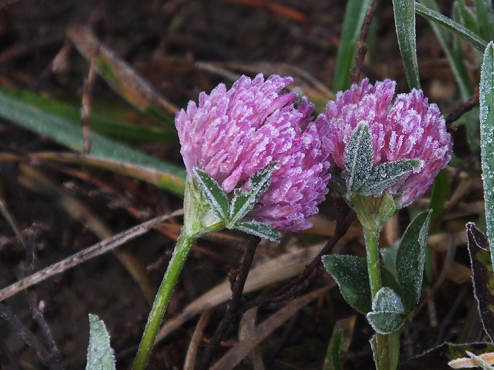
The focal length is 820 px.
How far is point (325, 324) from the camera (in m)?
0.171
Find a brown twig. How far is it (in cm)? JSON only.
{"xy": [231, 306], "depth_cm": 14.0}
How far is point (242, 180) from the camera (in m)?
0.124
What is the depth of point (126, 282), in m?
0.185
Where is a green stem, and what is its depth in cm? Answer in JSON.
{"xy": [373, 260], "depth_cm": 13.0}
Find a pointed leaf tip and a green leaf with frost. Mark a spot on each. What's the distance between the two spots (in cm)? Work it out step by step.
Pointed leaf tip: at (358, 157), depth ≈ 12.3 cm
Green leaf with frost: at (410, 259), depth ≈ 13.5 cm
Offset across the image ≈ 1.9 cm
Depth offset = 13.5 - 12.3 = 1.2 cm
Distance = √(offset across the image² + depth offset²) = √(1.9² + 1.2²) = 2.2 cm
